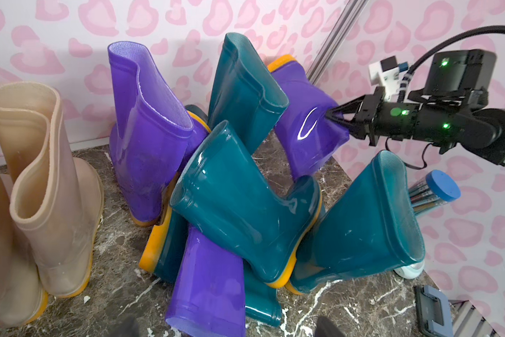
If a crop mistakenly cut the smooth beige rubber boot at [56, 201] out of the photo, which half was kept, right or left? right
In the camera view, is neither 'the gripper is left of the purple rain boot at [152, 130]' nor 'the purple rain boot at [152, 130] is right of the gripper' false? no
If this shot were displayed unmirrored, unlike a selfie preview, is the purple rain boot at [152, 130] on the left or right of the smooth beige rubber boot at [56, 201]? right
